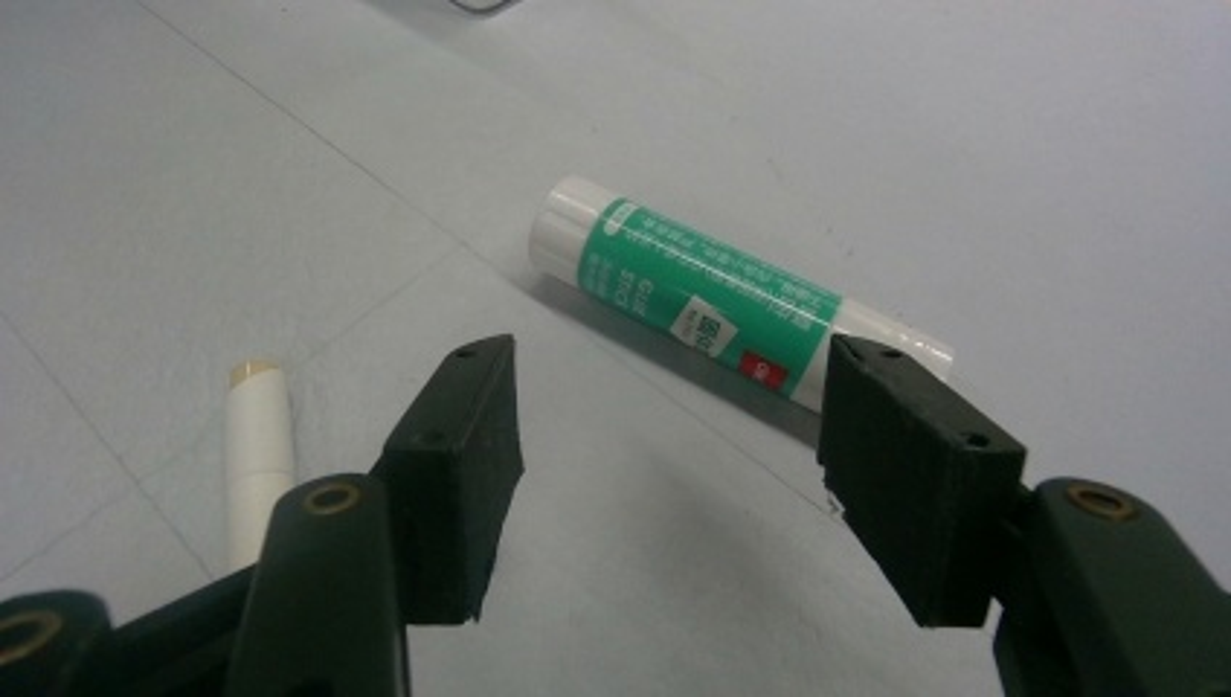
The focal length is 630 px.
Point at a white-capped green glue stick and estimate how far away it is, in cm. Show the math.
Pixel: (753, 315)
Opposite edges: (713, 356), (759, 259)
Apparent size = √((759 - 713)² + (356 - 259)²) = 107 px
True size ≈ 2.4 cm
Distance from the camera = focal length × true size / apparent size = 630 × 2.4 / 107 = 14.1 cm
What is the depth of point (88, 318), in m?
0.156
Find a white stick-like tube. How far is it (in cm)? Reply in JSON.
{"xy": [259, 405], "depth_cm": 13.1}
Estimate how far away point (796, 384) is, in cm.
13.7
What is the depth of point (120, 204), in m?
0.176
